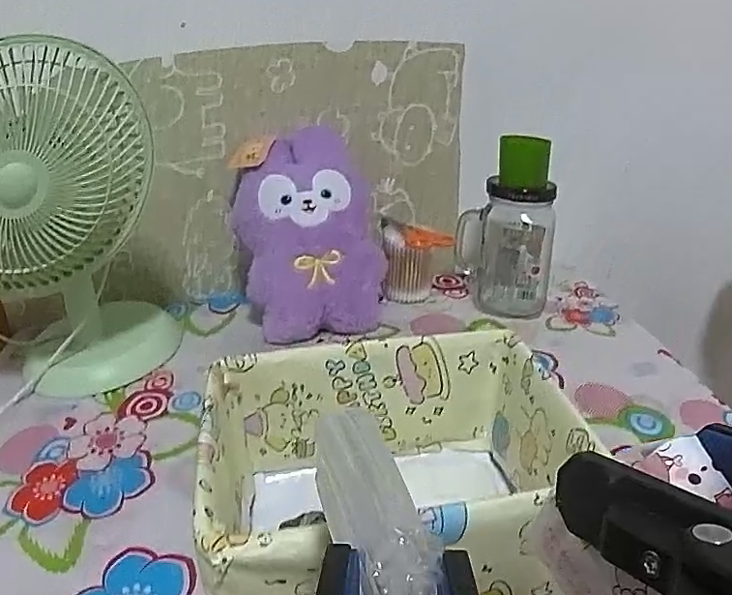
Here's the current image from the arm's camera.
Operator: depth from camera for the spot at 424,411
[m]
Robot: 0.385 m.
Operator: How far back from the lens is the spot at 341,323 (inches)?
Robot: The spot at 341,323 sits about 22.9 in away.
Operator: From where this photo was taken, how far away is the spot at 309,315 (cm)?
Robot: About 57.1 cm from the camera.
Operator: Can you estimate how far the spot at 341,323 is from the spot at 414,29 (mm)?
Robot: approx 339 mm
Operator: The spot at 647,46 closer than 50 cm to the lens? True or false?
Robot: false
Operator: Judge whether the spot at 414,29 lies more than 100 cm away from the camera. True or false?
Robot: false
